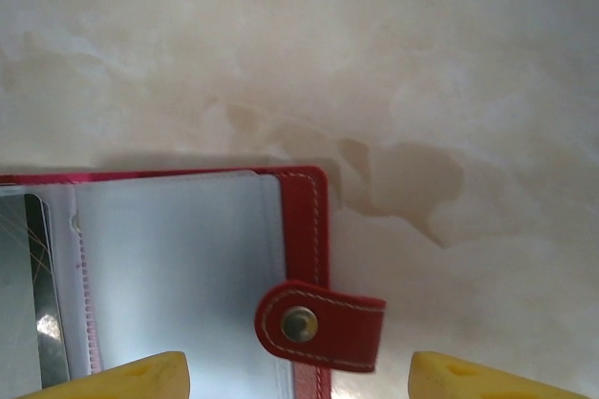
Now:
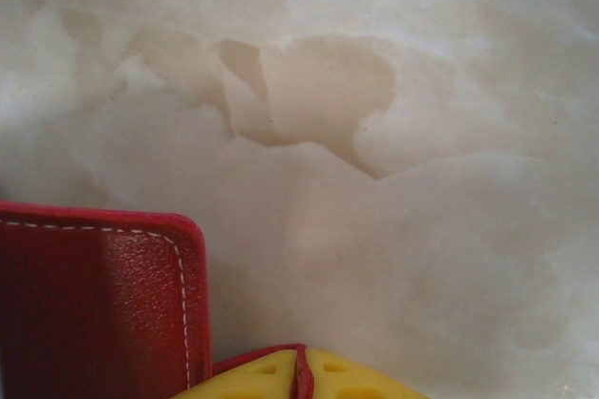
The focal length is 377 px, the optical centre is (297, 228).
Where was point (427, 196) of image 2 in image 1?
[478, 263]
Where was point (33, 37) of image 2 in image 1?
[205, 122]
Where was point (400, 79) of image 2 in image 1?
[467, 179]
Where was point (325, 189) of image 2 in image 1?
[404, 251]
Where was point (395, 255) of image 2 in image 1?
[450, 304]
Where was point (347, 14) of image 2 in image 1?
[434, 130]
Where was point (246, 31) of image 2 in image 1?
[360, 134]
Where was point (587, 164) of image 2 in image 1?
[596, 252]
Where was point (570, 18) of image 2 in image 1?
[591, 150]
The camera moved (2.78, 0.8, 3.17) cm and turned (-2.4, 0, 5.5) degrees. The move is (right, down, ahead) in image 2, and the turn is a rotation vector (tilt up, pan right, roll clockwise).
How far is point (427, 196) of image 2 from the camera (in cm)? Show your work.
Match in image 1: (478, 263)
Lens distortion: small
Without the rotation = (478, 263) rotated by (2.4, 0, -5.5) degrees = (479, 230)
Shift in x = 479 − 427 = 52 px
Pixels from centre = 479 − 297 = 182 px
Depth = (focal length × move right − pixels from centre × move ahead) / shift = (377 × 2.78 − 182 × 3.17) / 52 = (1048.06 − 576.94) / 52 = 471.12 / 52 = 9.1 cm
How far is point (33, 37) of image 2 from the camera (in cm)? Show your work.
Match in image 1: (205, 122)
Lens distortion: small
Without the rotation = (205, 122) rotated by (2.4, 0, -5.5) degrees = (193, 114)
Shift in x = 193 − 33 = 160 px
Pixels from centre = 193 − 297 = -104 px
Depth = (focal length × move right − pixels from centre × move ahead) / shift = (377 × 2.78 − (-104) × 3.17) / 160 = (1048.06 − (-329.68)) / 160 = 1377.74 / 160 = 8.6 cm
